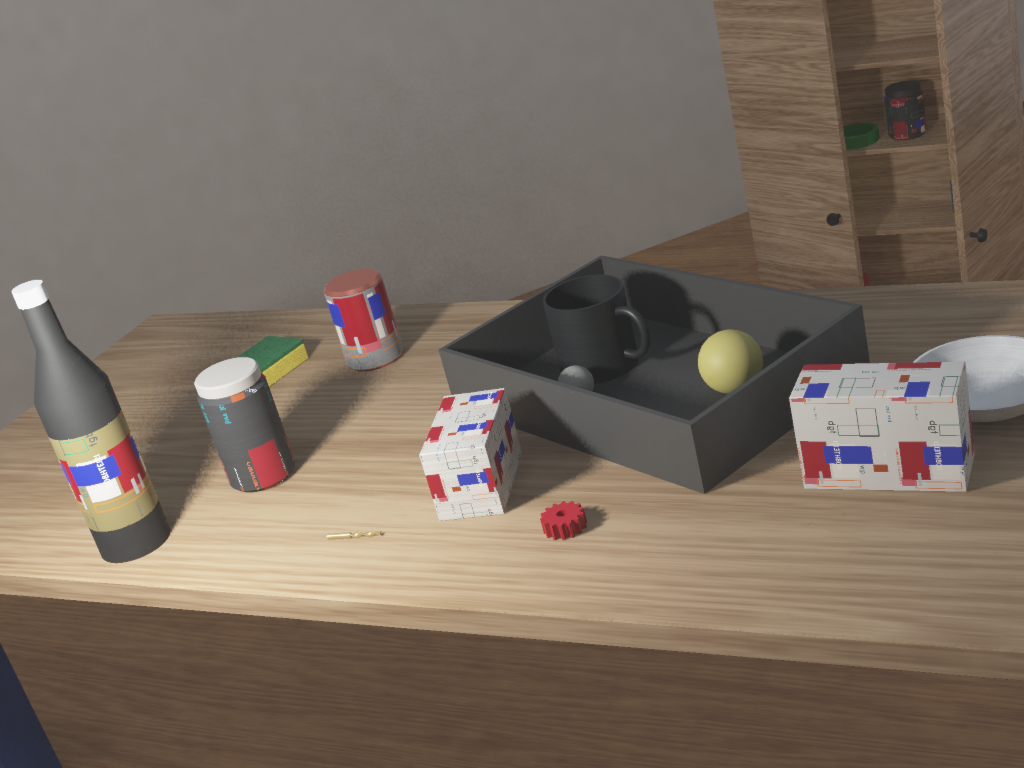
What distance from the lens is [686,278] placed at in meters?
1.563

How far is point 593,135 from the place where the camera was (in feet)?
13.210

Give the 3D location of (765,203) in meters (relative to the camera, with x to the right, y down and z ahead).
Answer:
(0.554, -0.395, 3.020)

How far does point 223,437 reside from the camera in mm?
1469

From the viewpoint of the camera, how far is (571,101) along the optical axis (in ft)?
13.012

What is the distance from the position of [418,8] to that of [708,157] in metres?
1.016

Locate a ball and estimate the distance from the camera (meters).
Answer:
[729,360], 1.400 meters

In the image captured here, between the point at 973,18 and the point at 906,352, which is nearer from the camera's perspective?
the point at 906,352

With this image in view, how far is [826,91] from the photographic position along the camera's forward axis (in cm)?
275.4

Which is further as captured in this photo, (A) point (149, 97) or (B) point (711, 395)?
(A) point (149, 97)

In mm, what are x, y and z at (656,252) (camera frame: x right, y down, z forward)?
(436, -397, 4172)

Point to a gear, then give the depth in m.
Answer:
[563, 520], 1.276 m

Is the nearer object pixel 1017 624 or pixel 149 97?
pixel 1017 624

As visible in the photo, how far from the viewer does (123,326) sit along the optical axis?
375.5 centimetres

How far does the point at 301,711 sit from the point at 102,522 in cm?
127.4

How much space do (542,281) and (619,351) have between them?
2626 millimetres

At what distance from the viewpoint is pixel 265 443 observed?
1.478 meters

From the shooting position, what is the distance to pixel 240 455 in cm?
147.5

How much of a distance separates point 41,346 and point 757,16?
187.5 cm
